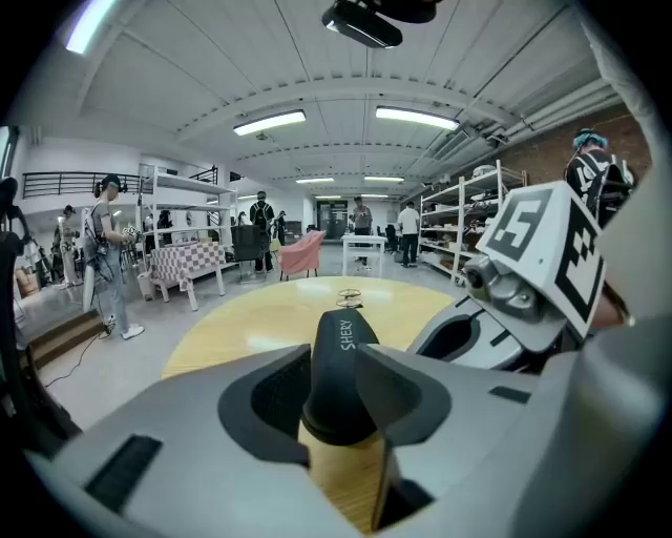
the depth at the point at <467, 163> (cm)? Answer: about 259.3 centimeters
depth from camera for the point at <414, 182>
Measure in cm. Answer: about 478.8 centimeters
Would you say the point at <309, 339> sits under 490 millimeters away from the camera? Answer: yes
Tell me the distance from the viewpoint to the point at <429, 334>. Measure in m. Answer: about 0.131 meters
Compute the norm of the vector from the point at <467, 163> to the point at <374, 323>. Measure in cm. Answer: about 447.7 centimeters
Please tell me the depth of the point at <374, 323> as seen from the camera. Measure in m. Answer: about 0.278 meters
